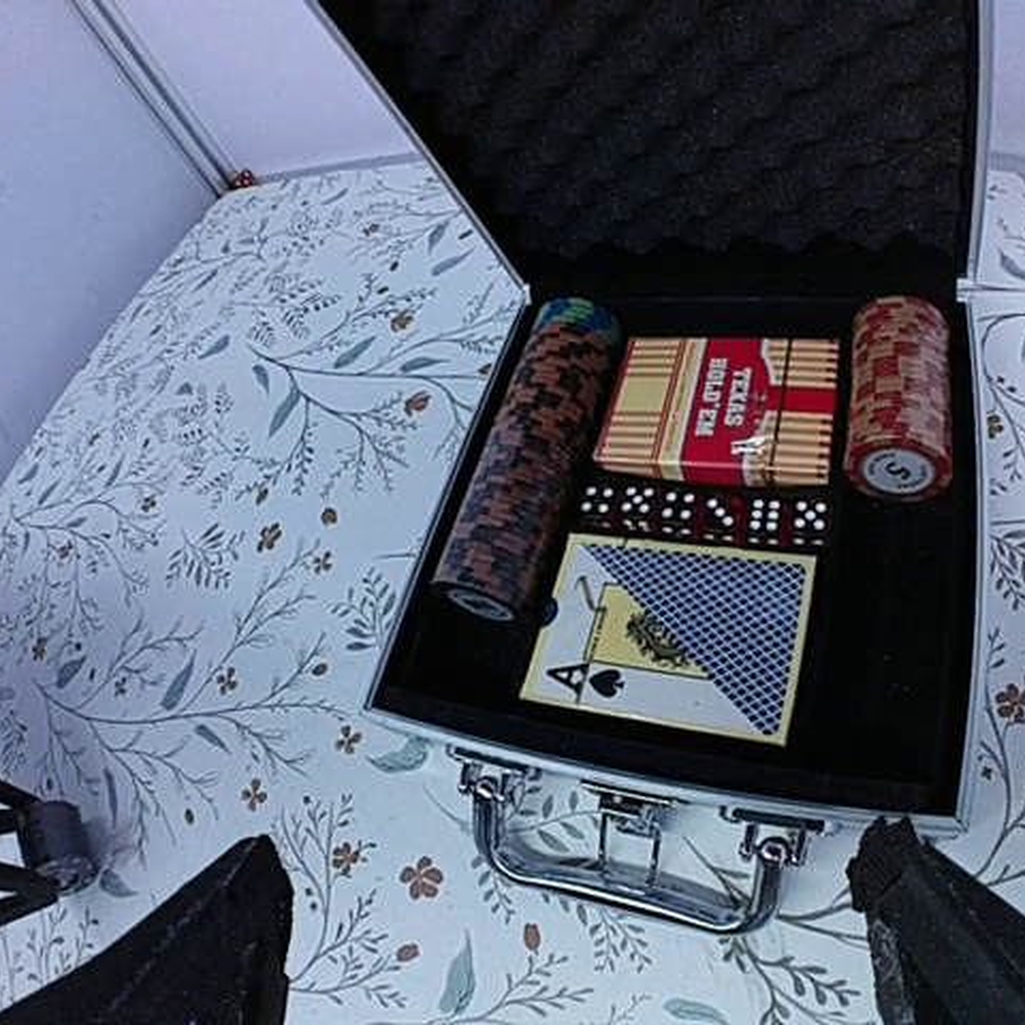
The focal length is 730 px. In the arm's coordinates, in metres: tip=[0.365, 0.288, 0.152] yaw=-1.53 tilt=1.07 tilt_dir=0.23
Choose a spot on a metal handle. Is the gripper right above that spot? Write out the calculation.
Metal handle: at (684, 906)
Spot straight below the gripper: (715, 908)
Offset right in the picture ≈ -0.010 m
Offset up in the picture ≈ 0.001 m
Picture right, in the arm's axes = (cos(yaw), sin(yaw)) = (cos(-1.53), sin(-1.53)) = (0.041, -0.999)
Picture up, in the arm's axes = (-sin(yaw), cos(yaw)) = (0.999, 0.041)
Move = offset right × picture right + offset up × picture up = -0.010 × (0.041, -0.999) + 0.001 × (0.999, 0.041) = (0.001, 0.010) m
Goal = tip + move = (0.365, 0.288) + (0.001, 0.010) = (0.366, 0.298) m
Length of the move = √(0.001² + 0.010²) = 0.010 m
Lined up (within 0.02 m)? 0.010 < 0.02, so yes
